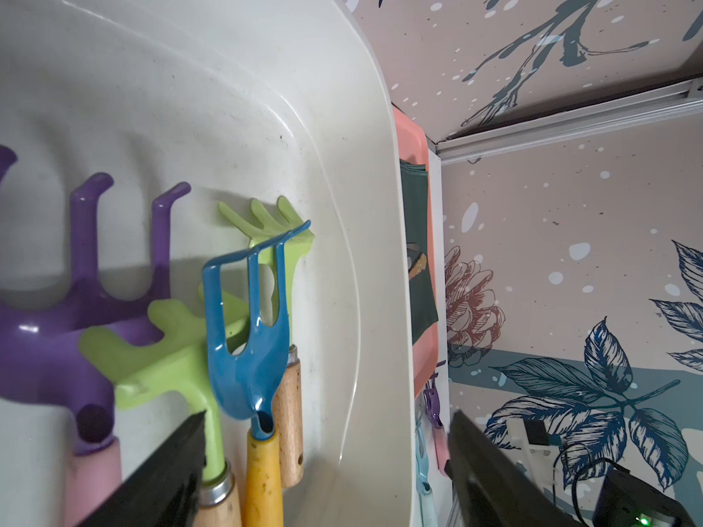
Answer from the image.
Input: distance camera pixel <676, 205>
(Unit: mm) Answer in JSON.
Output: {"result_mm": 538}
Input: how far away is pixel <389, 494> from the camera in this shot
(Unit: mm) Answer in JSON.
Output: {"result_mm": 236}
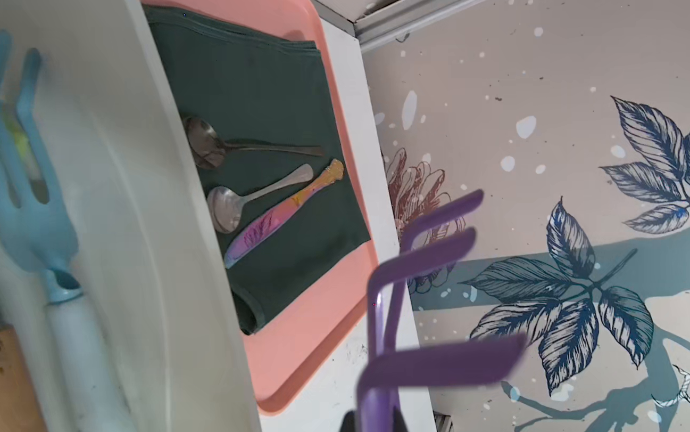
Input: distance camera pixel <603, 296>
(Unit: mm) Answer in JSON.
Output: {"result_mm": 555}
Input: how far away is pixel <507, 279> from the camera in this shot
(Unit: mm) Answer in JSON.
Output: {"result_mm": 627}
